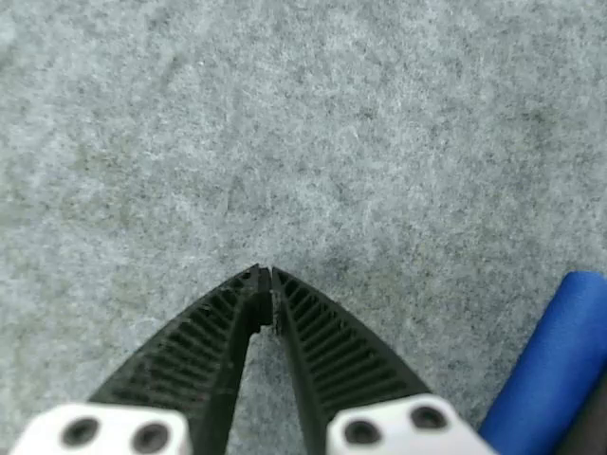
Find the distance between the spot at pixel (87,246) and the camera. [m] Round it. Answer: 0.13 m
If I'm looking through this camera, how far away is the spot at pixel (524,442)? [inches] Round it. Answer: 5 in
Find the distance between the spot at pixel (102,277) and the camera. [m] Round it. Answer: 0.13 m
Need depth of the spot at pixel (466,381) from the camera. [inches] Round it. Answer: 5 in
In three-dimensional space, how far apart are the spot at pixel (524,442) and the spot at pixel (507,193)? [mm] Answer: 75 mm
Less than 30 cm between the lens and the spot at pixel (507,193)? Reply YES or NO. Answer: YES
